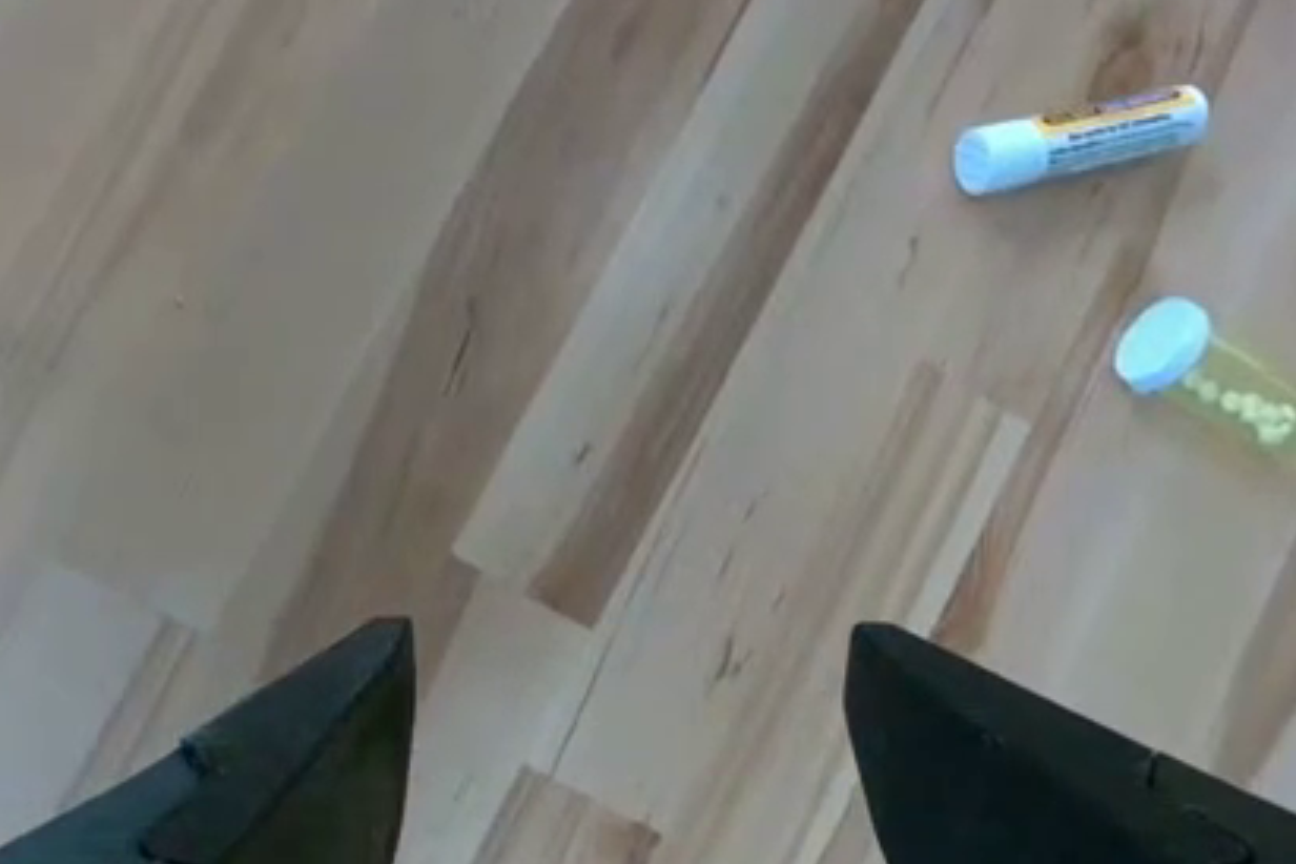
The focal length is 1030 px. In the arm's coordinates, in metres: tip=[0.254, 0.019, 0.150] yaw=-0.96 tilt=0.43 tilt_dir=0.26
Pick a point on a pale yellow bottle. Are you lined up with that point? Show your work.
Pale yellow bottle: at (1177, 364)
Where the gripper would land: (502, 597)
Error right in the picture ≈ 0.188 m
Error up in the picture ≈ 0.064 m
Picture right, in the arm's axes = (cos(yaw), sin(yaw)) = (cos(-0.96), sin(-0.96)) = (0.574, -0.819)
Picture up, in the arm's axes = (-sin(yaw), cos(yaw)) = (0.819, 0.574)
Move = error right × picture right + error up × picture up = 0.188 × (0.574, -0.819) + 0.064 × (0.819, 0.574) = (0.160, -0.117) m
New position = tip + move = (0.254, 0.019) + (0.160, -0.117) = (0.414, -0.098) m
Length of the move = √(0.160² + (-0.117)²) = 0.198 m
Lined up (within 0.02 m)? 0.198 ≥ 0.02, so no
